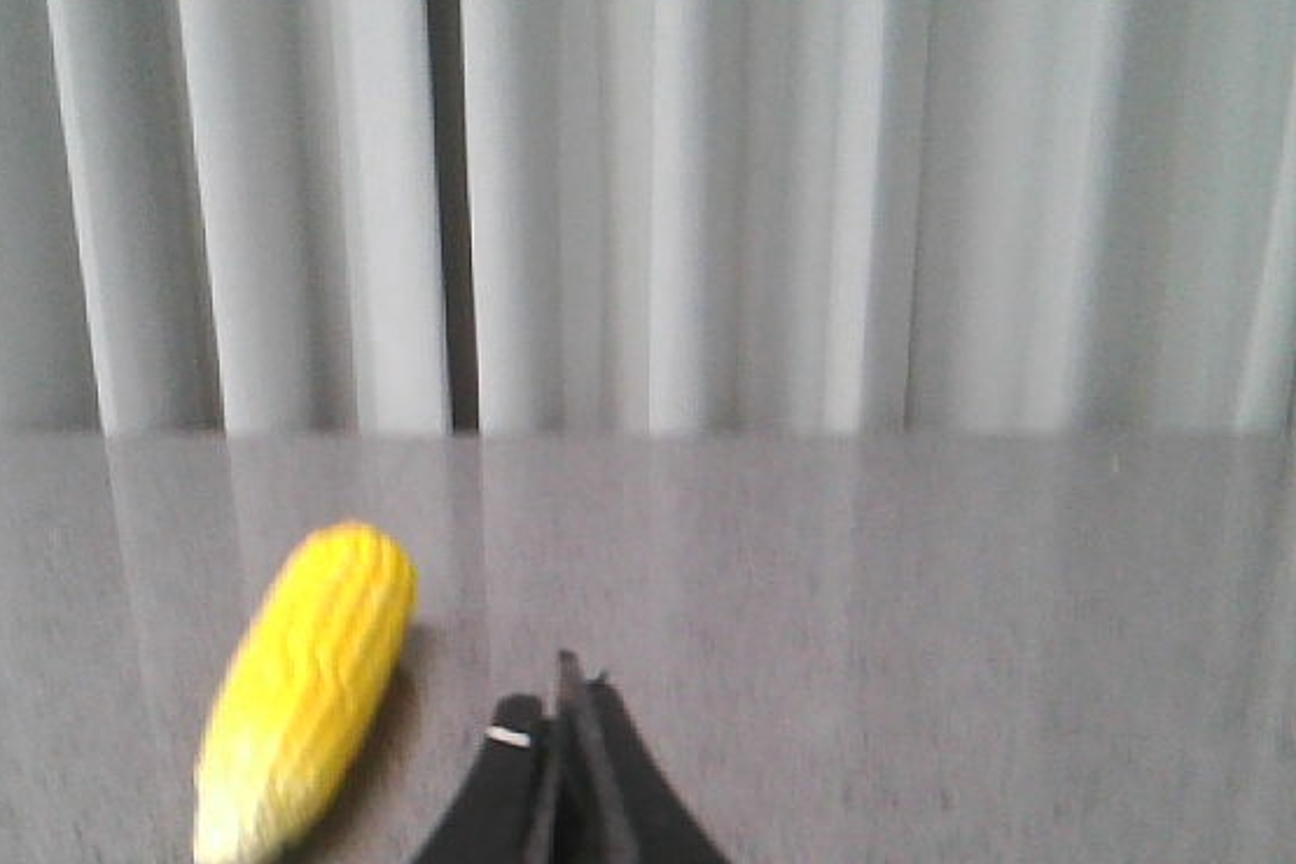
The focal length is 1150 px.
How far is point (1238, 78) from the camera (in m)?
0.674
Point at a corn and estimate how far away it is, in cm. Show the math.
Pixel: (318, 652)
Edges: (228, 680), (363, 738)
Span in pixels = √((363 - 228)² + (738 - 680)²) = 147 px
Actual span ≈ 4.5 cm
Depth = focal length × actual span / span in pixels = 1150 × 4.5 / 147 = 35.2 cm
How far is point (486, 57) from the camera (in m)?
0.692
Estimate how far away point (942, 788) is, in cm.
35.7
